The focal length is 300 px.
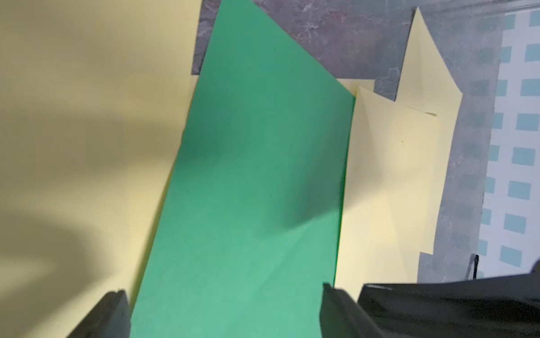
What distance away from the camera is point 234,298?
0.490 feet

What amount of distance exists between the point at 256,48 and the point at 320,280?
0.474 ft

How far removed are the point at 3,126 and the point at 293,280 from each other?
16.0cm

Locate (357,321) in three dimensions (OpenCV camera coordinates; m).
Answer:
(0.021, 0.036, 0.086)

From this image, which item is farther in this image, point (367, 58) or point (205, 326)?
point (367, 58)

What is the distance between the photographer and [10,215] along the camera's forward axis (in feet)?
0.242

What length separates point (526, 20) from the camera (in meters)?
0.632

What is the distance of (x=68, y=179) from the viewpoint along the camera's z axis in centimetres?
8.4

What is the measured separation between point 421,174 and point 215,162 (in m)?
0.273

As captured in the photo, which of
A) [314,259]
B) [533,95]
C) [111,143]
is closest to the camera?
[111,143]

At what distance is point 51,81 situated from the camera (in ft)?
0.249

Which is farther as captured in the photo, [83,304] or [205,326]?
[205,326]

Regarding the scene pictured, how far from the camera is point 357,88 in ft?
0.707

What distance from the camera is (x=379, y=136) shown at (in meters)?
0.252

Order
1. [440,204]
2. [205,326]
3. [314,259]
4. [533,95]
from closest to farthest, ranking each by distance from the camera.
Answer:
[205,326] < [314,259] < [440,204] < [533,95]

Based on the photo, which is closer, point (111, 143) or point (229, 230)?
point (111, 143)

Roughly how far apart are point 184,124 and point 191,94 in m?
0.011

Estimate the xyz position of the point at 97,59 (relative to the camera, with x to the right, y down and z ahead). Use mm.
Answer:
(-54, -32, 84)

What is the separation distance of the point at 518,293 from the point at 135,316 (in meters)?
0.157

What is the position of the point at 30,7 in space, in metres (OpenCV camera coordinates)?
(-0.064, -0.041, 0.069)

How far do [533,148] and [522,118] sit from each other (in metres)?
0.054

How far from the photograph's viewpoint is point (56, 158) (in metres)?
0.080

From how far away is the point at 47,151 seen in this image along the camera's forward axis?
78 mm
